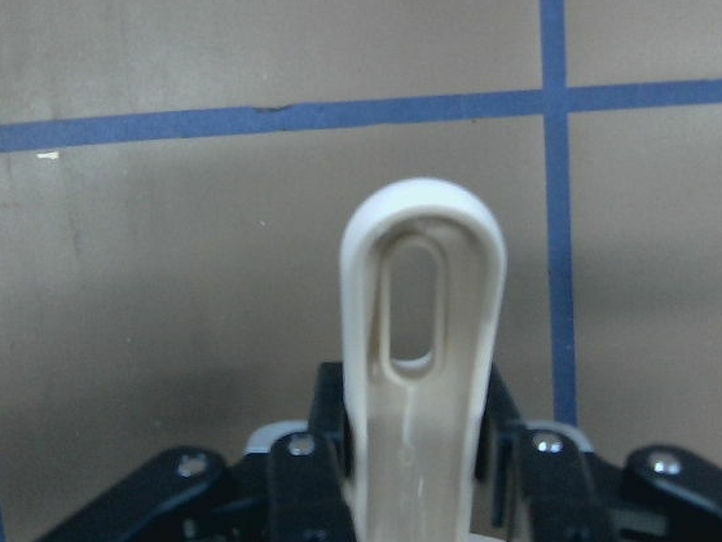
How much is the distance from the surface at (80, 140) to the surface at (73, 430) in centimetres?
11.3cm
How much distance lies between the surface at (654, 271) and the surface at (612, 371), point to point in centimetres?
4.5cm
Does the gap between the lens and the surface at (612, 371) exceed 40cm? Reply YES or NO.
NO
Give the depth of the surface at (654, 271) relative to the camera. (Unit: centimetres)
24.7cm
